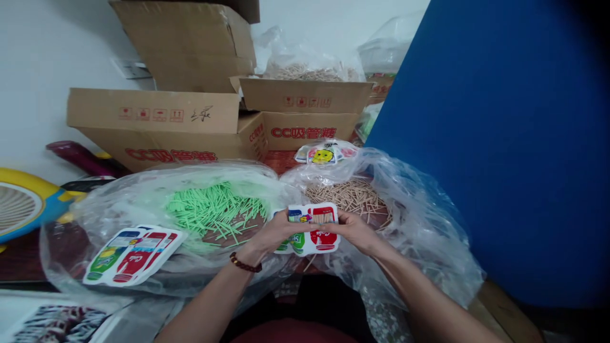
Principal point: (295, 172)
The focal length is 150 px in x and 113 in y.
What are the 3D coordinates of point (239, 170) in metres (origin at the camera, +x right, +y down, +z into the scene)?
(-0.165, -0.009, 0.442)

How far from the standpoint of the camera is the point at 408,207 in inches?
16.89

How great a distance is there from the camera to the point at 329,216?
0.292 meters

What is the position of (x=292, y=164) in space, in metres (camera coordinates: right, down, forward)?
(-0.016, -0.052, 0.706)

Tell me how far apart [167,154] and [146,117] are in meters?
0.145

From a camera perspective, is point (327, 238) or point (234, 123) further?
point (234, 123)

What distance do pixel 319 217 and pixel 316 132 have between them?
0.552 m

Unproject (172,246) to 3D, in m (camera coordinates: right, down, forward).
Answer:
(-0.292, 0.234, 0.355)

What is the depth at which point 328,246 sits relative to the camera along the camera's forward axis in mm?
300

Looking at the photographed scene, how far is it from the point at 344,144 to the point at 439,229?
0.463 metres

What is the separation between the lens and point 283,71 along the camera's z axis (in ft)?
1.741

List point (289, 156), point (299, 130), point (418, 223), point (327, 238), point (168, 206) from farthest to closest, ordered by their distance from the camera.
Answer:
1. point (289, 156)
2. point (299, 130)
3. point (168, 206)
4. point (418, 223)
5. point (327, 238)

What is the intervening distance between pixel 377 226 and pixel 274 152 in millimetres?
609

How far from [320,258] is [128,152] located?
2.352ft

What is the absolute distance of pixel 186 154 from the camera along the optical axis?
0.478 metres

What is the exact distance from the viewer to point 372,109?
652 mm

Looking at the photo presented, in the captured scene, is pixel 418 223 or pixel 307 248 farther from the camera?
pixel 418 223

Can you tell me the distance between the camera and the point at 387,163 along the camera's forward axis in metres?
0.449

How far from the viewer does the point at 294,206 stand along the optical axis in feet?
0.958

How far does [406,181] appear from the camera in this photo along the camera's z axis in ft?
1.418

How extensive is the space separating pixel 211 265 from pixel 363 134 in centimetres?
82.6

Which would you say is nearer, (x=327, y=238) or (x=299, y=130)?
(x=327, y=238)

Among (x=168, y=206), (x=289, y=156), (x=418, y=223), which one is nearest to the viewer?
(x=418, y=223)
